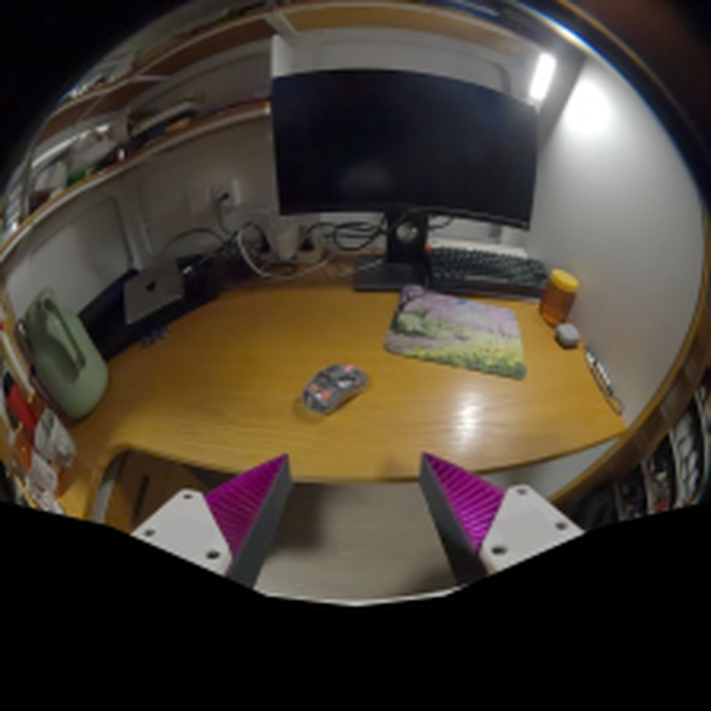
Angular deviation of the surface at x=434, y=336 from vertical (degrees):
89
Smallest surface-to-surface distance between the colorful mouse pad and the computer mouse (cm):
8.5
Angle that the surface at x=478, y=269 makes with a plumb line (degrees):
75
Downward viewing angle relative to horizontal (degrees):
45
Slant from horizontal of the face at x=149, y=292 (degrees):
6
